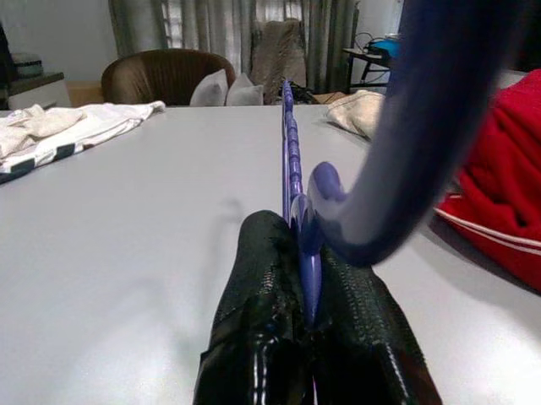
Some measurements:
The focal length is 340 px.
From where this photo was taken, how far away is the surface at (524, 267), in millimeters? 245 mm.
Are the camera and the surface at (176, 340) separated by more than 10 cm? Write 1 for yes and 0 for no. 1
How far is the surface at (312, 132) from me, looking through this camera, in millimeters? 592 mm.
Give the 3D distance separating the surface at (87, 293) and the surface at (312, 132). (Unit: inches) 17.5 in.
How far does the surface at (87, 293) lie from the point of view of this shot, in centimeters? 24.1 cm.
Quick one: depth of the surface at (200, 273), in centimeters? 26.0 cm.
